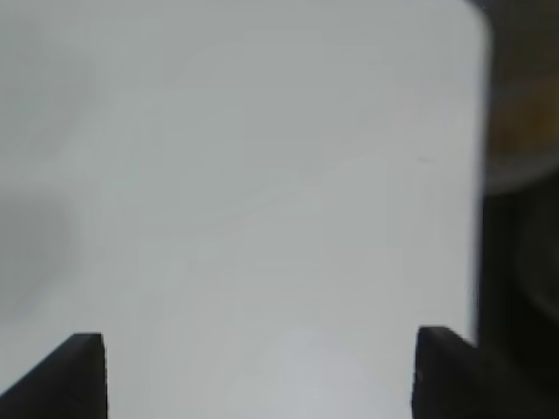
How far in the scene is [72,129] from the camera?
13.41 inches

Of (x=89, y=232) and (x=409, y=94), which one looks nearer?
(x=89, y=232)

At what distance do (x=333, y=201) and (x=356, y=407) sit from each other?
12.2 centimetres

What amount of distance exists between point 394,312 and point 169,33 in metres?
0.22

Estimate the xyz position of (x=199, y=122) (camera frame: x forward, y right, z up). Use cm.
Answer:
(36.4, -4.7, 5.1)

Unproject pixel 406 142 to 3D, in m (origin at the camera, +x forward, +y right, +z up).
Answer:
(0.404, 0.081, 0.043)

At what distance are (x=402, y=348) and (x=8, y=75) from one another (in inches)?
10.88

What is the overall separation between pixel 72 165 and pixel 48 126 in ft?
0.08

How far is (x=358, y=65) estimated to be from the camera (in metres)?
0.40

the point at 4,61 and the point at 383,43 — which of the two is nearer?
the point at 4,61

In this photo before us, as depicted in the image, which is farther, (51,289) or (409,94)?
(409,94)

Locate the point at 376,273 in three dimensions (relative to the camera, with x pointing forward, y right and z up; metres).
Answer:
(0.385, 0.059, -0.039)

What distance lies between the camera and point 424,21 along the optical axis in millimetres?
422

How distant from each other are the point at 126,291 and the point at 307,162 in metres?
0.13

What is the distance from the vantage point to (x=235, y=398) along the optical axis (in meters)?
0.35

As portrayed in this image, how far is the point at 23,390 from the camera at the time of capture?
0.09m

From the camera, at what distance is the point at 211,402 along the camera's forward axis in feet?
1.13

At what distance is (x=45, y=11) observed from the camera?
345 mm

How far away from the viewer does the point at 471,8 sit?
1.429 feet

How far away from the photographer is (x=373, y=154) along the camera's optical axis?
39.6 centimetres

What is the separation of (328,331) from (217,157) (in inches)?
4.78
